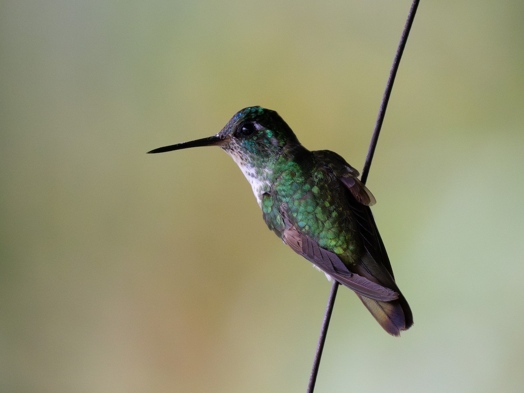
Prompt: How far does the camera sit from the green hummingbird at (313, 207)? Measure in millimeters.
Response: around 151 millimeters

Prompt: Compute the depth of the surface at (233, 128) in camera coordinates. Measure in millimeters.
Response: around 159 millimeters

Prompt: Depth reading at the surface at (301, 193)? Measure in millimeters.
Response: around 154 millimeters

